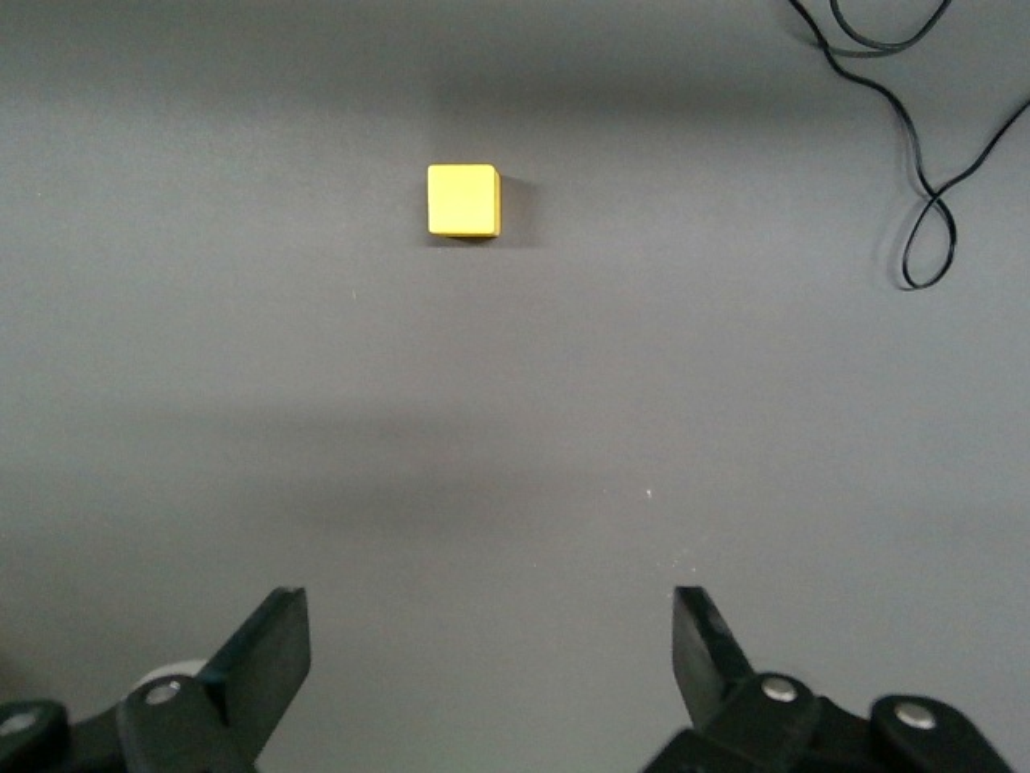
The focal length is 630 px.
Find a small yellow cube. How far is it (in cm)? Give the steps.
Pixel: (462, 189)
Edge pixels: (428, 200), (499, 200)
Size in the image = 499 - 428 = 71 px
True size ≈ 5.3 cm
Distance = focal length · true size / size in the image = 630 · 5.3 / 71 = 47.0 cm
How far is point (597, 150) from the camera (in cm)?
50.2
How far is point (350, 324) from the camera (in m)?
0.542
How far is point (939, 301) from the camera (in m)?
0.509
